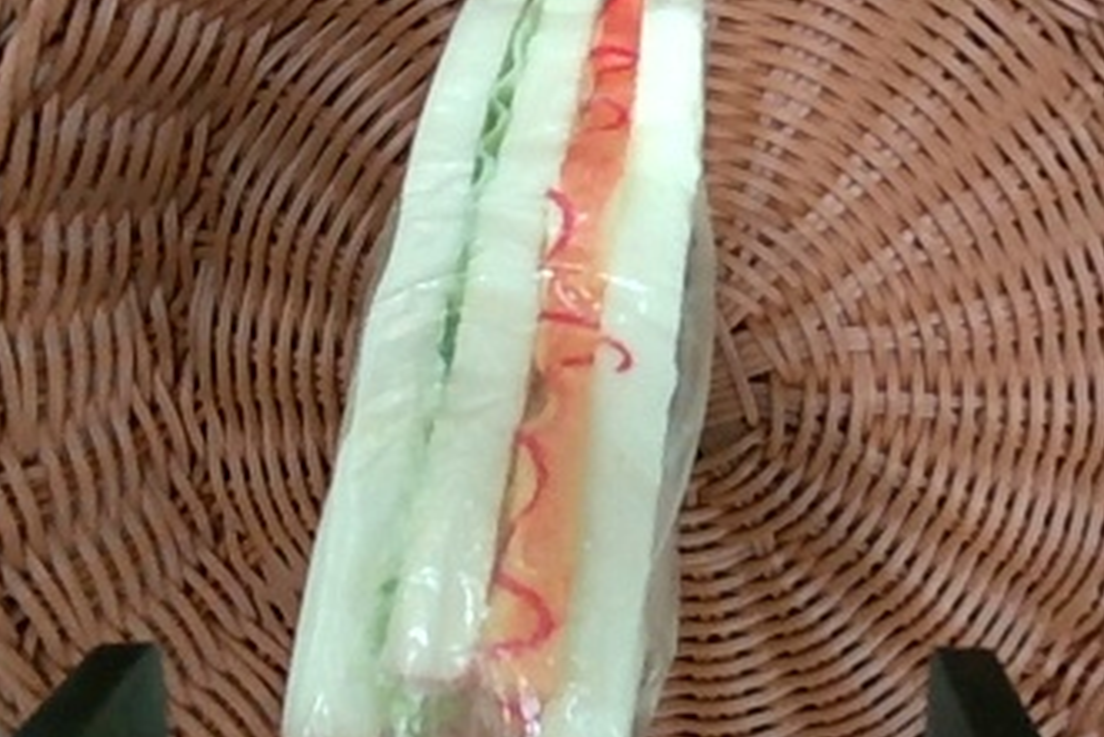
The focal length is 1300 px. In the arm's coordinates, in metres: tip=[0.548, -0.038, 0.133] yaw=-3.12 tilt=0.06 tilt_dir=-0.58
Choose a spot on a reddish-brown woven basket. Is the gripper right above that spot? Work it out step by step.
Reddish-brown woven basket: at (1092, 391)
Spot straight below the gripper: (567, 622)
Error right in the picture ≈ 0.100 m
Error up in the picture ≈ 0.006 m
Picture right, in the arm's axes = (cos(yaw), sin(yaw)) = (cos(-3.12), sin(-3.12)) = (-1.000, -0.022)
Picture up, in the arm's axes = (-sin(yaw), cos(yaw)) = (0.022, -1.000)
Move = error right * picture right + error up * picture up = 0.100 * (-1.000, -0.022) + 0.006 * (0.022, -1.000) = (-0.100, -0.008) m
New position = tip + move = (0.548, -0.038) + (-0.100, -0.008) = (0.448, -0.046) m
Distance to move = sqrt((-0.100)^2 + (-0.008)^2) = 0.100 m
Lined up (within 0.02 m)? 0.100 >= 0.02, so no
